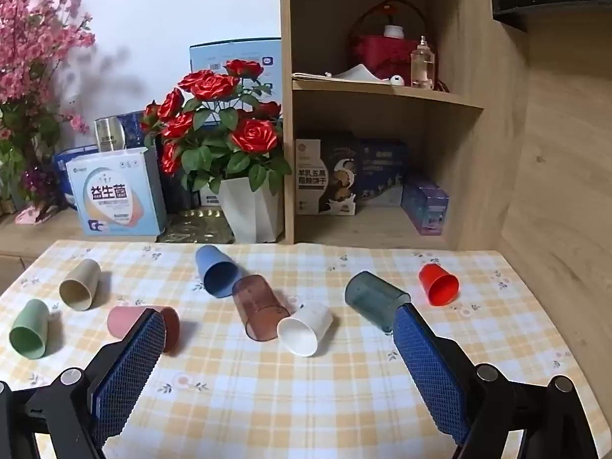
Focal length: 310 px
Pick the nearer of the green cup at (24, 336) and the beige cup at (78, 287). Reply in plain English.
From the camera's viewpoint, the closer of the green cup at (24, 336) and the beige cup at (78, 287) is the green cup.
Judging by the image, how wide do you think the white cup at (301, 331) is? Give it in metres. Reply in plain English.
The white cup at (301, 331) is approximately 0.057 metres in width.
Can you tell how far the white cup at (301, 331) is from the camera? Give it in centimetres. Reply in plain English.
The depth of the white cup at (301, 331) is 42.3 centimetres.
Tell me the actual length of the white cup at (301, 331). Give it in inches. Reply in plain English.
The overall length of the white cup at (301, 331) works out to 3.2 inches.
